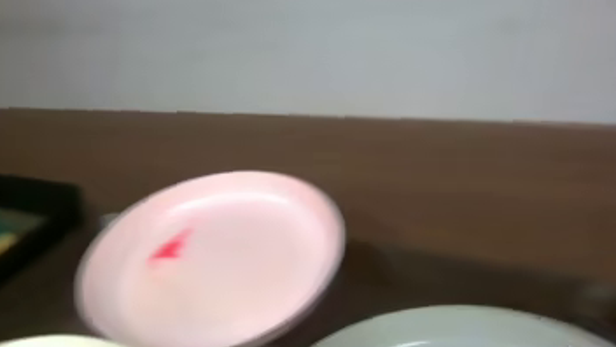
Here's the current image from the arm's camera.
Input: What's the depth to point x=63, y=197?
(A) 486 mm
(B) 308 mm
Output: A
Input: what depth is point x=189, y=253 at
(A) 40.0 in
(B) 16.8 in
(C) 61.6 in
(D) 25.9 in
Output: B
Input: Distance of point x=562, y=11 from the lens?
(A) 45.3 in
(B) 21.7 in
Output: B
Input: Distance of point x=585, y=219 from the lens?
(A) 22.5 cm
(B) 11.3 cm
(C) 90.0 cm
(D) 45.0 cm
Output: D
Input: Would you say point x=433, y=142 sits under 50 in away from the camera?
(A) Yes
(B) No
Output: A
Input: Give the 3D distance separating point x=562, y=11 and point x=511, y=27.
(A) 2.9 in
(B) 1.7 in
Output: B
